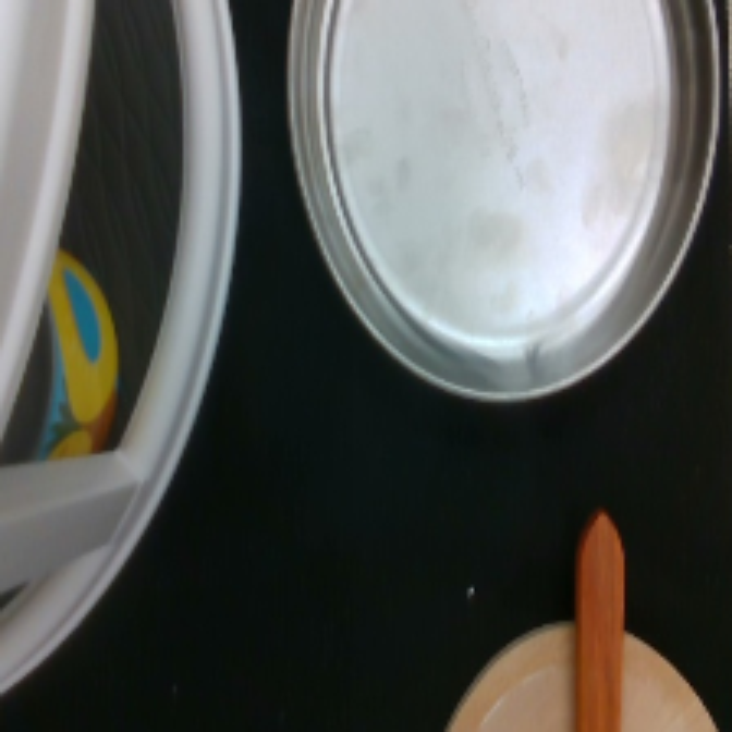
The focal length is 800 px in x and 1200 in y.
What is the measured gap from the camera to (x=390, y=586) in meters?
0.32

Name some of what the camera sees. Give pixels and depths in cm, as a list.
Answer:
- coaster (524,694): 31.5 cm

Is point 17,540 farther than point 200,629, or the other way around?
point 200,629

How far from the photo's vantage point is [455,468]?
1.051ft

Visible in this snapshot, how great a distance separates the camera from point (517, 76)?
12.76 inches

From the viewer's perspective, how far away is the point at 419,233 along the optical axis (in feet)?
1.06

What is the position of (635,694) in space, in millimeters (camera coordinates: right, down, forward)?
(100, 85, 314)

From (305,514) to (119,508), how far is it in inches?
2.90

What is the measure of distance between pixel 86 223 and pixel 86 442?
0.07m

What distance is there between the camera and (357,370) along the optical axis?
321 millimetres

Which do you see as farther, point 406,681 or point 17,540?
point 406,681

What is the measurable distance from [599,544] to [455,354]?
0.242 feet

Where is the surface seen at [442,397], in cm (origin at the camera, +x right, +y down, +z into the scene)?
(2.6, 0.8, 32.1)

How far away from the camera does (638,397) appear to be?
32.2cm

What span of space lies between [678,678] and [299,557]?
15.1cm

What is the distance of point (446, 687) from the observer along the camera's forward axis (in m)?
0.32

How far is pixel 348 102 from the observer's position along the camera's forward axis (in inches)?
12.73
